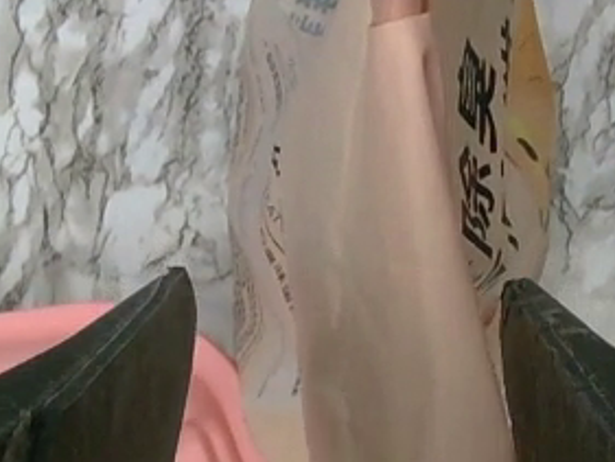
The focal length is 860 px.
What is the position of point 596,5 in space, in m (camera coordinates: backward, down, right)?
(-0.387, -0.106, 0.136)

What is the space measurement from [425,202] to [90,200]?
0.327m

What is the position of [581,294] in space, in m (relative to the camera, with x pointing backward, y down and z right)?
(-0.373, 0.028, 0.122)

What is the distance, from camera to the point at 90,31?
16.93 inches

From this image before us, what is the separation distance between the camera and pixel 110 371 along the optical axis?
0.107 meters

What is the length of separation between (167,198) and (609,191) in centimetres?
20.5

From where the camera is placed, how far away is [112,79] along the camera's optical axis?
425mm

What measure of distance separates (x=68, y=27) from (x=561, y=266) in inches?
10.45

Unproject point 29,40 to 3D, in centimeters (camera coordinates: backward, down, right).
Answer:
(-43.5, -9.5, -13.8)

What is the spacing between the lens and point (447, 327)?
11.6 cm

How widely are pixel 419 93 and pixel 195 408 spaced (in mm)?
213

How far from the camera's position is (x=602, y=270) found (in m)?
0.372

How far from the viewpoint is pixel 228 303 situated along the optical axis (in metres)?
0.400

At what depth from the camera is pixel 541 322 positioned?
0.391ft

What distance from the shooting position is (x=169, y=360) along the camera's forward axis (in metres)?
0.135

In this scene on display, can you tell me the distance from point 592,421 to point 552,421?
20 millimetres

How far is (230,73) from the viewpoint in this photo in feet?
1.360
